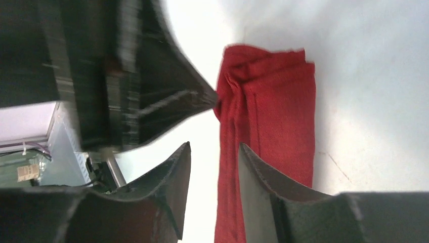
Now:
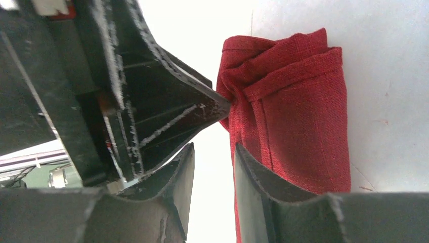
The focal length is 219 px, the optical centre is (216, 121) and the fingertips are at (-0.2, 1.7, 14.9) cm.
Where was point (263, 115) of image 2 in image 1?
[255, 107]
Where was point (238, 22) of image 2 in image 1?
[231, 34]
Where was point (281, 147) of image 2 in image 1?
[266, 134]
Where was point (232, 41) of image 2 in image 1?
[237, 47]
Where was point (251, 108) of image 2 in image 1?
[246, 100]
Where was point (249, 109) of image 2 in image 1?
[244, 100]
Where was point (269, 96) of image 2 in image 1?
[262, 92]
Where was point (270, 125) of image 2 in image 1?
[259, 115]
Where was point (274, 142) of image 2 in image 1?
[262, 129]
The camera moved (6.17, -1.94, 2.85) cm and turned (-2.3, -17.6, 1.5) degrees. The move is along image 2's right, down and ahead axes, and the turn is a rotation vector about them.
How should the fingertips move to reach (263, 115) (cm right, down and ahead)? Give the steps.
Match in image 1: (255, 107)
Lens distortion: small
Corrected for the turn = (255, 107) rotated by (2.3, 17.6, -1.5) degrees = (331, 94)
Parallax in x = 331 - 263 = 68 px
Pixels from centre = 331 - 216 = 115 px
Depth = (focal length · move right - pixels from centre · move ahead) / parallax = (219 · 6.17 - 115 · 2.85) / 68 = (1351.23 - 327.75) / 68 = 1023.48 / 68 = 15.1 cm
Right of the camera = (x - centre x) · depth / focal length = (263 - 216) · 15.1 / 219 = 3.2 cm
Down from the camera = (y - centre y) · depth / focal length = (115 - 121) · 15.1 / 219 = -0.4 cm
Offset = (right, down, depth) - fingertips = (3.2, -0.4, 15.1) - (-0.2, 1.7, 14.9) = (3.4, -2.1, 0.2) cm
Between the fingers? no
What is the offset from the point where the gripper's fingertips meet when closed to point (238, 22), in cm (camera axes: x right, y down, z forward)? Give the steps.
Match in image 1: (231, 34)
Lens distortion: small
Corrected for the turn = (231, 34) rotated by (2.3, 17.6, -1.5) degrees = (301, 16)
Parallax in x = 301 - 238 = 63 px
Pixels from centre = 301 - 216 = 85 px
Depth = (focal length · move right - pixels from centre · move ahead) / parallax = (219 · 6.17 - 85 · 2.85) / 63 = (1351.23 - 242.25) / 63 = 1108.98 / 63 = 17.6 cm
Right of the camera = (x - centre x) · depth / focal length = (238 - 216) · 17.6 / 219 = 1.8 cm
Down from the camera = (y - centre y) · depth / focal length = (22 - 121) · 17.6 / 219 = -8.0 cm
Offset = (right, down, depth) - fingertips = (1.8, -8.0, 17.6) - (-0.2, 1.7, 14.9) = (2.0, -9.7, 2.7) cm
Between the fingers? no
